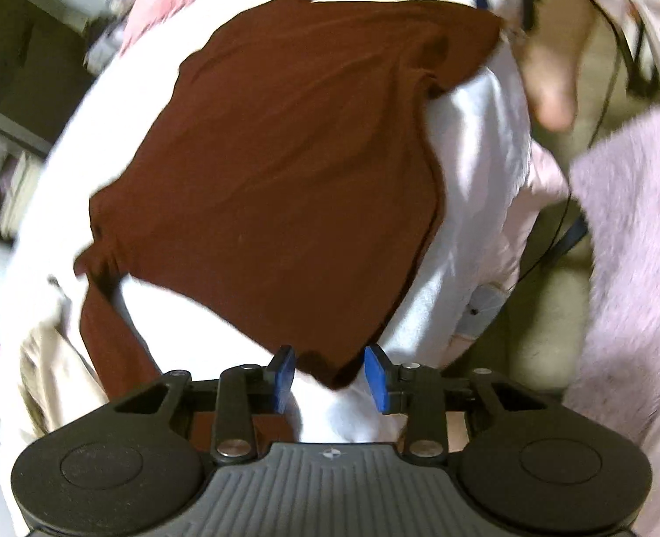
Seen from the camera, point (x=518, y=298) lies at a depth of 0.550 m.
The distance from the camera to point (x=175, y=353) is 0.225 m.
Point (x=583, y=165) is more remote from the camera than point (x=458, y=26) by 0.046 m.
